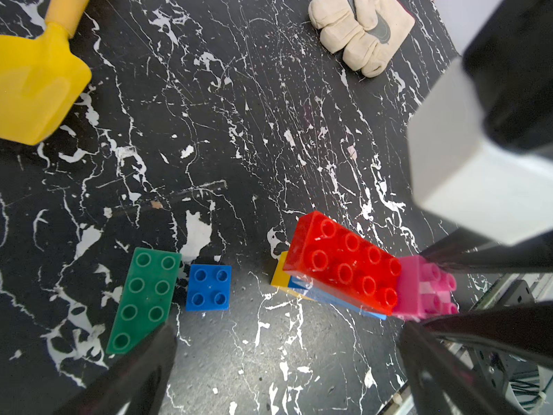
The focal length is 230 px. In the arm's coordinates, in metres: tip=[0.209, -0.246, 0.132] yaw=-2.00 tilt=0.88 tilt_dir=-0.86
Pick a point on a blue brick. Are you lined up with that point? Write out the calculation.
Blue brick: at (208, 294)
Going straight down, the gripper lands at: (227, 307)
Error right in the picture ≈ -0.019 m
Error up in the picture ≈ 0.011 m
Picture right, in the arm's axes = (cos(yaw), sin(yaw)) = (cos(-2.00), sin(-2.00)) = (-0.416, -0.909)
Picture up, in the arm's axes = (-sin(yaw), cos(yaw)) = (0.909, -0.416)
Move = error right * picture right + error up * picture up = -0.019 * (-0.416, -0.909) + 0.011 * (0.909, -0.416) = (0.018, 0.013) m
New position = tip + move = (0.209, -0.246) + (0.018, 0.013) = (0.227, -0.233) m
Length of the move = sqrt(0.018^2 + 0.013^2) = 0.022 m
Lined up (within 0.02 m)? 0.022 >= 0.02, so no
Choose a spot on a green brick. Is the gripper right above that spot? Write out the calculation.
Green brick: at (143, 309)
Going straight down, the gripper lands at: (227, 307)
Error right in the picture ≈ -0.060 m
Error up in the picture ≈ 0.003 m
Picture right, in the arm's axes = (cos(yaw), sin(yaw)) = (cos(-2.00), sin(-2.00)) = (-0.416, -0.909)
Picture up, in the arm's axes = (-sin(yaw), cos(yaw)) = (0.909, -0.416)
Move = error right * picture right + error up * picture up = -0.060 * (-0.416, -0.909) + 0.003 * (0.909, -0.416) = (0.028, 0.053) m
New position = tip + move = (0.209, -0.246) + (0.028, 0.053) = (0.237, -0.193) m
Length of the move = sqrt(0.028^2 + 0.053^2) = 0.060 m
Lined up (within 0.02 m)? 0.060 >= 0.02, so no
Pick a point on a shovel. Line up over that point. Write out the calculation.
Shovel: at (26, 78)
Going straight down, the gripper lands at: (227, 307)
Error right in the picture ≈ -0.161 m
Error up in the picture ≈ 0.155 m
Picture right, in the arm's axes = (cos(yaw), sin(yaw)) = (cos(-2.00), sin(-2.00)) = (-0.416, -0.909)
Picture up, in the arm's axes = (-sin(yaw), cos(yaw)) = (0.909, -0.416)
Move = error right * picture right + error up * picture up = -0.161 * (-0.416, -0.909) + 0.155 * (0.909, -0.416) = (0.208, 0.082) m
New position = tip + move = (0.209, -0.246) + (0.208, 0.082) = (0.417, -0.164) m
Length of the move = sqrt(0.208^2 + 0.082^2) = 0.224 m
Lined up before the move (within 0.02 m)? 0.224 >= 0.02, so no
